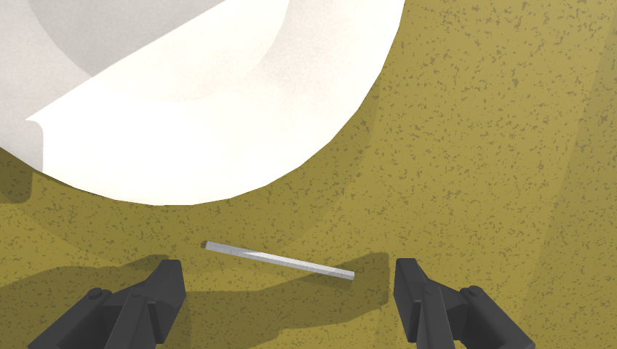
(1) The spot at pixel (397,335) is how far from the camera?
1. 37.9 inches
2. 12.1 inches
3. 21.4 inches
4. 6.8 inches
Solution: 4
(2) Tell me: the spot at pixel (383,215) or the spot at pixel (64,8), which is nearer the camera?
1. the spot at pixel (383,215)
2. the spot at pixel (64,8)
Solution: 2
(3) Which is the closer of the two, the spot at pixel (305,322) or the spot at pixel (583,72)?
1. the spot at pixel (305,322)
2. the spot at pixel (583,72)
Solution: 2
